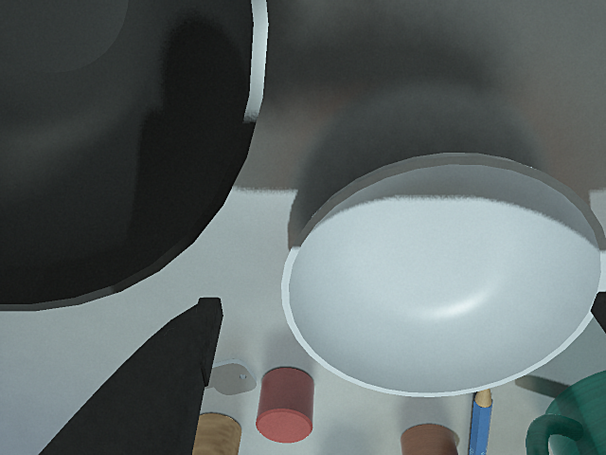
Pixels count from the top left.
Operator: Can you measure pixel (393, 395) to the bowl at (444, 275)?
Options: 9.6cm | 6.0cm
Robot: 9.6cm
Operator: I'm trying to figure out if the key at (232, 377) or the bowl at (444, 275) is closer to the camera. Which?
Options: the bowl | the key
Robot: the bowl
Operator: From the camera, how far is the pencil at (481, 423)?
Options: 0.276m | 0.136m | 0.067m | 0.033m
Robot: 0.276m
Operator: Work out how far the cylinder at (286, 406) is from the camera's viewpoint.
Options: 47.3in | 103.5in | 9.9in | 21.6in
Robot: 9.9in
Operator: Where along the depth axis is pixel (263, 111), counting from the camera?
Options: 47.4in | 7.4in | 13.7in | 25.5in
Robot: 7.4in
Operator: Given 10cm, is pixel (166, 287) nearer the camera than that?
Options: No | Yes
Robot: No
